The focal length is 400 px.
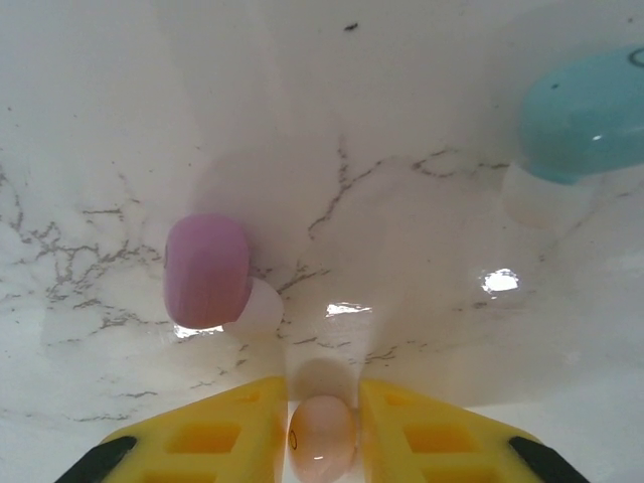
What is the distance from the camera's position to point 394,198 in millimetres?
69

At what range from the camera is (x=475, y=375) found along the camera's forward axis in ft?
0.28

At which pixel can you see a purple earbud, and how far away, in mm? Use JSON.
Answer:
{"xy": [206, 267], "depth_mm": 65}

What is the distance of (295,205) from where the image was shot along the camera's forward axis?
0.07 m

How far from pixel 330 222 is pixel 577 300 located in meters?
0.05

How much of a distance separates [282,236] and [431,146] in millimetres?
31

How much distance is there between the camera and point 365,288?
78 millimetres

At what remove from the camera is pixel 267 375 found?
0.09 meters

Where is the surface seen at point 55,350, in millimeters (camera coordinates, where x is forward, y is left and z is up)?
(96, 65, -26)

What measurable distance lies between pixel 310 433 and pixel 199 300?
4.2cm

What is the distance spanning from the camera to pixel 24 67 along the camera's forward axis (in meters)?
0.07

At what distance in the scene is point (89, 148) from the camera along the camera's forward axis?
7.0cm

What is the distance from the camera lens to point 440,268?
0.07m

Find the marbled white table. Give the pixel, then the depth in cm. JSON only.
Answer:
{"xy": [403, 81], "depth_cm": 6.0}

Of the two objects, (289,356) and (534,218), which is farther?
(289,356)

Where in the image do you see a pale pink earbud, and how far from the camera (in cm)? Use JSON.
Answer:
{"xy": [322, 443], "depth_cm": 8.6}

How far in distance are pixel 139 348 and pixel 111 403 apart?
0.077ft

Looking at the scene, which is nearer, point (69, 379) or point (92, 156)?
point (92, 156)

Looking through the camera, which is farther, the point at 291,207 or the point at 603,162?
the point at 291,207

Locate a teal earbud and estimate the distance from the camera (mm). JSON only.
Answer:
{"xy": [589, 111], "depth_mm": 48}

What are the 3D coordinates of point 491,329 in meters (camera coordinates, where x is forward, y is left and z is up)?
(0.080, -0.034, -0.017)
